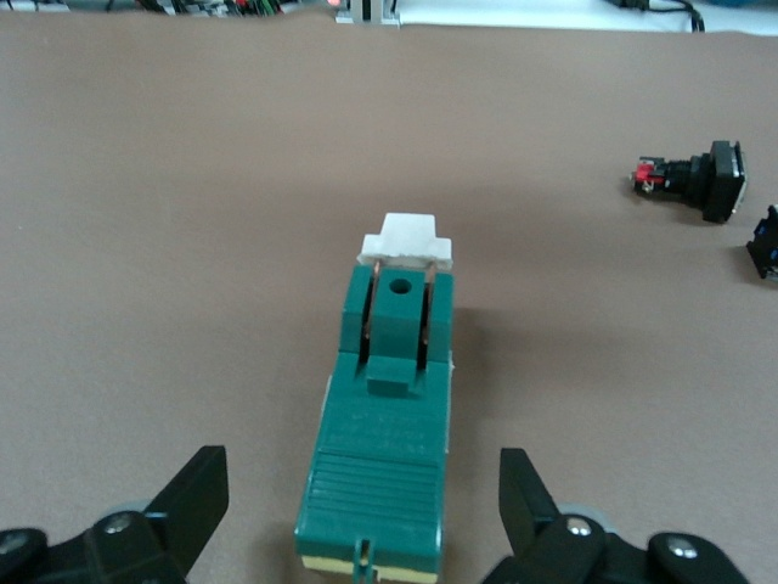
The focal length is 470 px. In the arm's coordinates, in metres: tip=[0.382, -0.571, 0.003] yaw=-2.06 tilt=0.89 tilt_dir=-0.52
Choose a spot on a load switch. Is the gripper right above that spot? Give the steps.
Load switch: pixel (378, 467)
Where the gripper would land: (363, 475)
Offset right in the image ≈ 0.006 m
Offset up in the image ≈ -0.005 m
Image right, in the arm's axes = (cos(yaw), sin(yaw)) = (cos(-2.06), sin(-2.06)) = (-0.470, -0.883)
Image up, in the arm's axes = (-sin(yaw), cos(yaw)) = (0.883, -0.470)
Move = offset right × image right + offset up × image up = 0.006 × (-0.470, -0.883) + (-0.005) × (0.883, -0.470) = (-0.007, -0.003) m
New position = tip + move = (0.382, -0.571) + (-0.007, -0.003) = (0.375, -0.574) m
Length of the move = √((-0.007)² + (-0.003)²) = 0.008 m
Lined up (within 0.02 m)? 0.008 < 0.02, so yes
